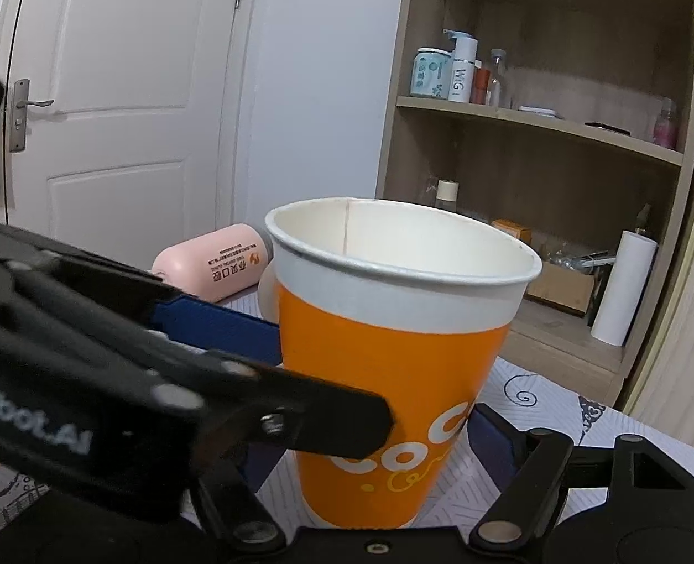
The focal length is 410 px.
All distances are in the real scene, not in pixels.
What's the straight distance from the spot at pixel <132, 123> over to the spot at pixel <563, 199>? A rough figure will do. Reply in plain English.
I get 47 in.
Between the spot at pixel <132, 123> and the spot at pixel <469, 505>, which is at greater depth? Reply in plain English.
It would be the spot at pixel <132, 123>.
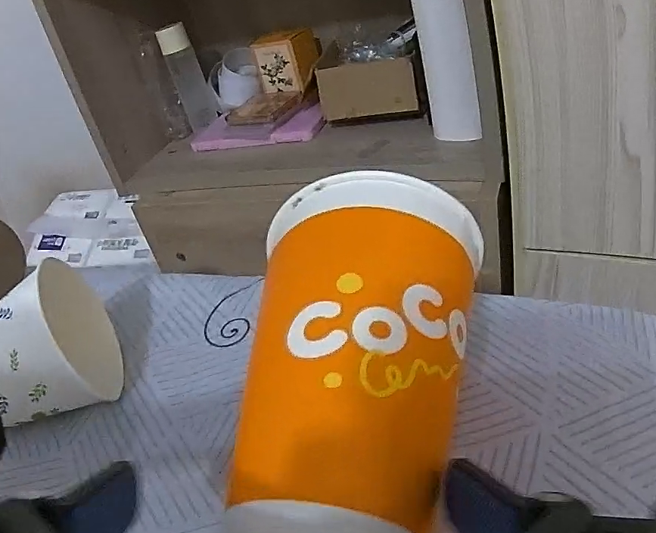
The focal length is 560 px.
What's the straight distance from the spot at pixel <157, 474> over to the spot at pixel <365, 100>? A rough figure will do. Reply in plain English.
I get 21 in.
Between the spot at pixel <365, 100> and the spot at pixel <551, 154>, which is at greater depth? Reply in plain English.
It would be the spot at pixel <365, 100>.
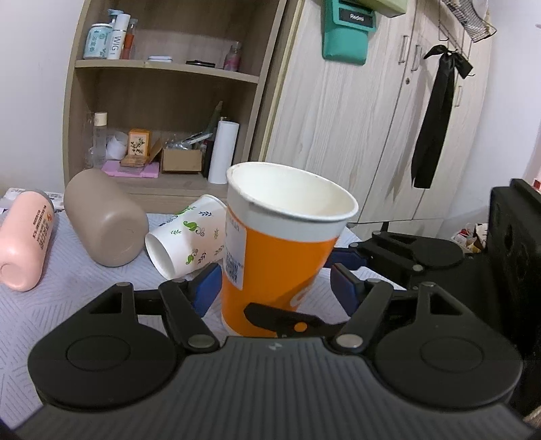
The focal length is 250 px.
What's the straight distance from the spot at pixel <258, 68> over to the spot at pixel <455, 169>? A rough figure will do. Reply in plain English.
I get 41 in.
Between the spot at pixel <192, 152> and the spot at pixel <260, 216>, which is at greater depth? Reply in plain English.
It would be the spot at pixel <192, 152>.
